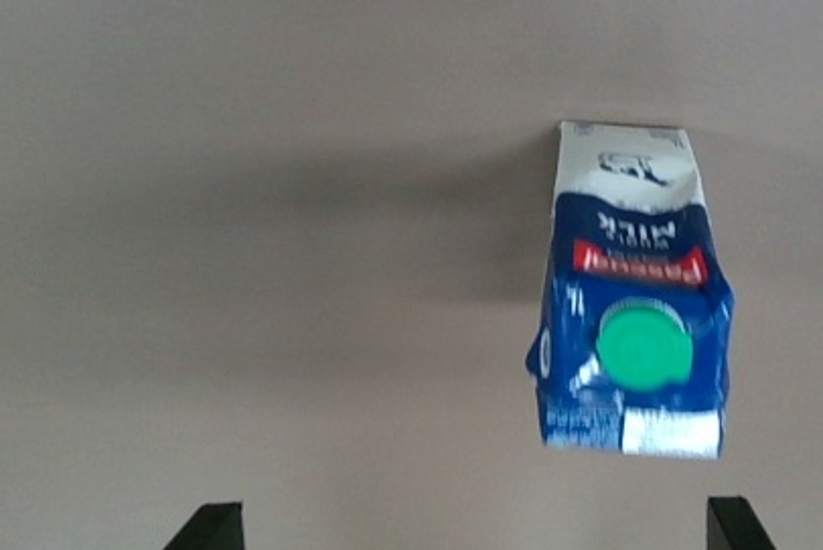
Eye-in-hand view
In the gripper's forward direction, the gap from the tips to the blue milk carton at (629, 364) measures 13.2 centimeters.
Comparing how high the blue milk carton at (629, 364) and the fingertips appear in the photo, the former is higher.
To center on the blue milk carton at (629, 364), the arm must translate right.
